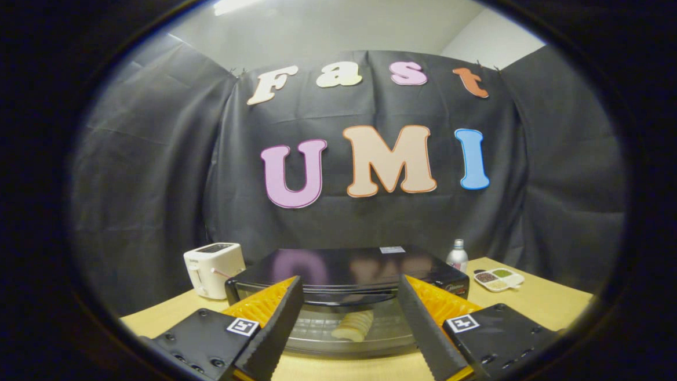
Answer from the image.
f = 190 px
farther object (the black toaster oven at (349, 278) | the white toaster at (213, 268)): The white toaster.
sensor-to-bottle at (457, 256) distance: 40.4 centimetres.
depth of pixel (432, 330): 5.5 centimetres.
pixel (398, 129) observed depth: 71.2 centimetres.
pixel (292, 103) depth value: 80.5 centimetres.
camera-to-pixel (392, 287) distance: 17.8 centimetres.
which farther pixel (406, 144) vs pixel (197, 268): Pixel (406, 144).
